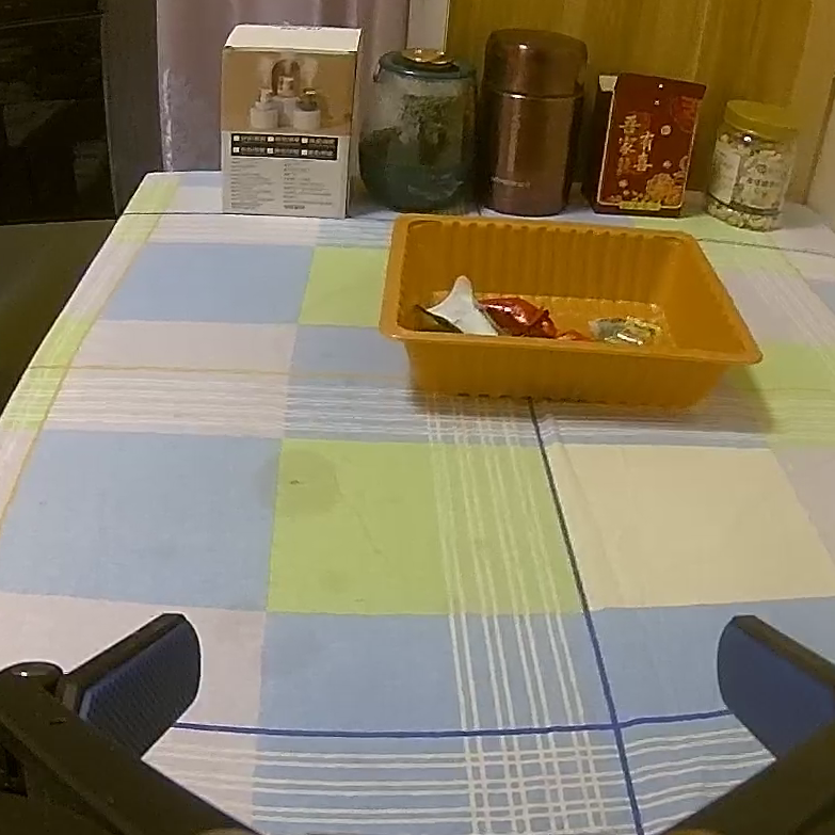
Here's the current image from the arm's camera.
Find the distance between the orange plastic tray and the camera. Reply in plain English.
Approximately 71 centimeters.
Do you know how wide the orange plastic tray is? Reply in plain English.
It's about 27 centimeters across.
